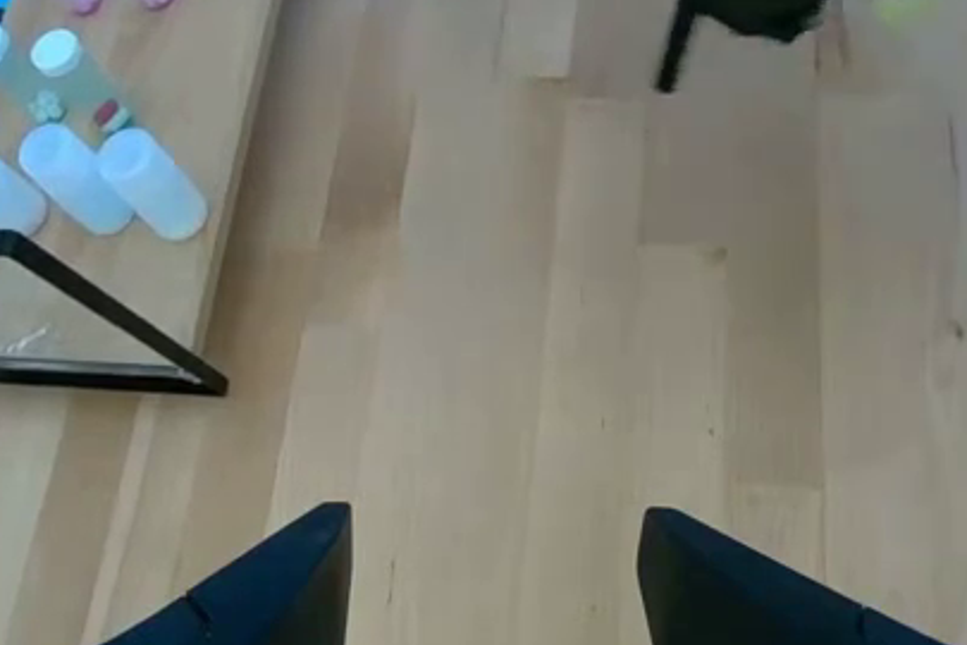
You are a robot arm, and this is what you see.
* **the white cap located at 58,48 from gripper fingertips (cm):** 43.1
